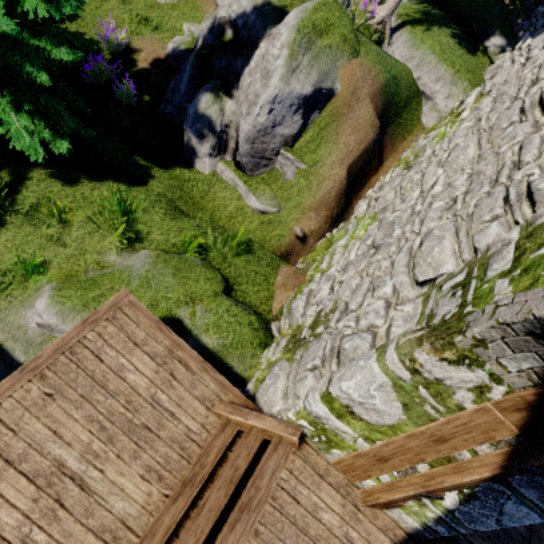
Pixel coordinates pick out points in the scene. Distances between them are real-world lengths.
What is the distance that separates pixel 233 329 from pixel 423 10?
404 inches

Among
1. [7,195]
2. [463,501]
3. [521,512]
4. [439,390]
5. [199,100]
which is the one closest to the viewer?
[439,390]

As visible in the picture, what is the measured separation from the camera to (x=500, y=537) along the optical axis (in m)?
6.64

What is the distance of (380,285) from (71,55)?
553 centimetres

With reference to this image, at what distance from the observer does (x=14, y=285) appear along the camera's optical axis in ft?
23.0

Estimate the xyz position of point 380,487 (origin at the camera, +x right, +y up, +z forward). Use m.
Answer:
(1.26, -2.52, 4.74)

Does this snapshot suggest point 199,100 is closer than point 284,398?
No

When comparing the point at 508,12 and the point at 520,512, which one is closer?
the point at 520,512

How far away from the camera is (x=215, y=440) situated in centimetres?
480

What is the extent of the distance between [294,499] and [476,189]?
451 cm

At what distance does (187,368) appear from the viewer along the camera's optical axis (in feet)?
17.4

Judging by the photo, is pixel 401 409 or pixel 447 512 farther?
pixel 447 512

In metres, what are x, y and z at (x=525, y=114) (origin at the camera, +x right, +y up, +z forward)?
(3.56, 2.16, 6.44)

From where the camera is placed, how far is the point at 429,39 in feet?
35.9

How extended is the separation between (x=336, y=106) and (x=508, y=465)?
6.89m

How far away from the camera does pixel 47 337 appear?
6.75 m

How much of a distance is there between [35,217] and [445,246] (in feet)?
21.3

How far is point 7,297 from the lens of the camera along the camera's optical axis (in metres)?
6.93

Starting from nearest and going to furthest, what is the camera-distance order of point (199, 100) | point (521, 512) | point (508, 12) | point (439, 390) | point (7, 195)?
point (439, 390) < point (521, 512) < point (7, 195) < point (199, 100) < point (508, 12)

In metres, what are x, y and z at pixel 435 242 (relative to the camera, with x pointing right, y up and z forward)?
(2.01, 0.33, 5.44)

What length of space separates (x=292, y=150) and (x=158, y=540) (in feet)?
23.3

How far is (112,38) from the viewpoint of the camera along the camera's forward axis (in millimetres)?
9681

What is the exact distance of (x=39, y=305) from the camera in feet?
21.5
